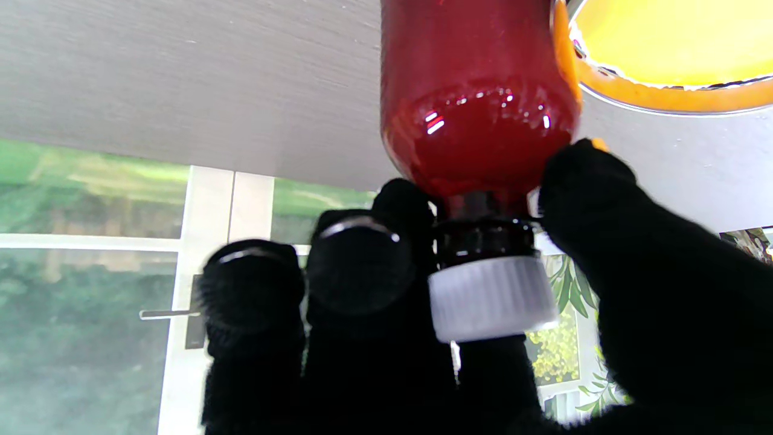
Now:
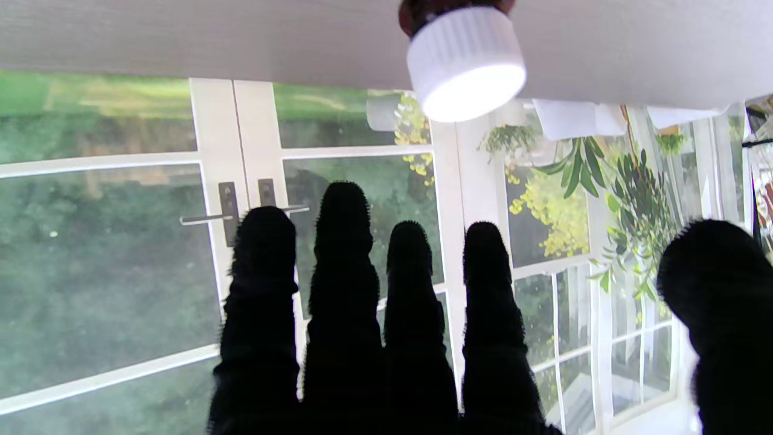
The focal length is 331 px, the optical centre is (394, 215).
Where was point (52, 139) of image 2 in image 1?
[26, 211]
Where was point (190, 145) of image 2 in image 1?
[173, 232]
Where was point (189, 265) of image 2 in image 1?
[136, 368]
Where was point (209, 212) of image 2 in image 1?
[174, 307]
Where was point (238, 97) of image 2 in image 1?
[236, 188]
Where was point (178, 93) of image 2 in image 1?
[176, 178]
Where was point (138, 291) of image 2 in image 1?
[67, 397]
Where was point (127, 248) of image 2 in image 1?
[69, 342]
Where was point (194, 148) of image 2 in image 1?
[177, 236]
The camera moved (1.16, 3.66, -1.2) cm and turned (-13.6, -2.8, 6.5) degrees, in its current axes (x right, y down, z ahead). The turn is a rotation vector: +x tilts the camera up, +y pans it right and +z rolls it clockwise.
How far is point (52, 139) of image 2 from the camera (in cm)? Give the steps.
Match in image 1: (26, 211)
Lens distortion: too large to triangulate
Estimated depth ≈ 31.1 cm
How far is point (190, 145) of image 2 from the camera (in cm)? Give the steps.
Match in image 1: (173, 232)
Lens distortion: small
Corrected for the turn = (173, 232) rotated by (13.6, 2.8, -6.5) degrees = (193, 177)
Parallax in y = 177 − 145 = 32 px
Pixels from centre = 177 − 215 = -38 px
Depth = (focal length × move down − pixels from centre × move ahead) ÷ parallax = (331 × 3.66 − (-38) × (-1.2)) ÷ 32 = (1211.46 − 45.6) ÷ 32 = 1165.86 ÷ 32 = 36.4 cm
